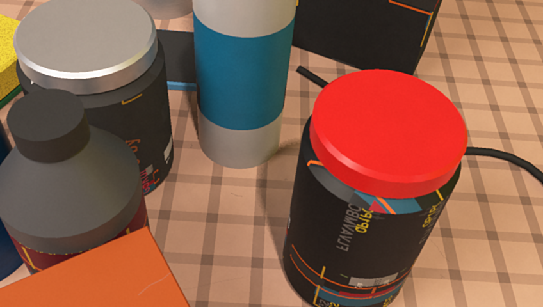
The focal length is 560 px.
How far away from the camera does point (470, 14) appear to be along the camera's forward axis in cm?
53.6

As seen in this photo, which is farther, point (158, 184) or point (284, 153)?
point (284, 153)

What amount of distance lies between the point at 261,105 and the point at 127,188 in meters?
0.12

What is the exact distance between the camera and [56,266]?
0.24 metres

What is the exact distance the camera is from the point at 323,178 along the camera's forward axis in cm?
24.7

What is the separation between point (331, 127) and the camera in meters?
0.24

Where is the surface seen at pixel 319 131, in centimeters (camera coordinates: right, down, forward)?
(2.1, -1.0, 24.1)

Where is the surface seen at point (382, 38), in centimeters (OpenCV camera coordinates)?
(8.8, -9.1, 44.0)

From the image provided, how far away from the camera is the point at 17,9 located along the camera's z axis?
0.49 metres

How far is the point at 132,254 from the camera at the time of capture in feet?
0.81

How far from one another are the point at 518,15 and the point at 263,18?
0.35 m

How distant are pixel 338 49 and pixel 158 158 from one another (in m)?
0.19

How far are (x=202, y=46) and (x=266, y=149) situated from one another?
95mm

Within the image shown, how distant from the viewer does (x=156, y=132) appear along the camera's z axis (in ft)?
1.10

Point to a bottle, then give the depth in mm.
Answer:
(66, 181), 232 mm

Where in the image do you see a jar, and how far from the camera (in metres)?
[104,71], 0.283 metres

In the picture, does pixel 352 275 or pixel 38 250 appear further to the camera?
pixel 352 275

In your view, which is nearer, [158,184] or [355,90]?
[355,90]

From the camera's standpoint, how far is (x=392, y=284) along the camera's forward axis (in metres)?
0.30
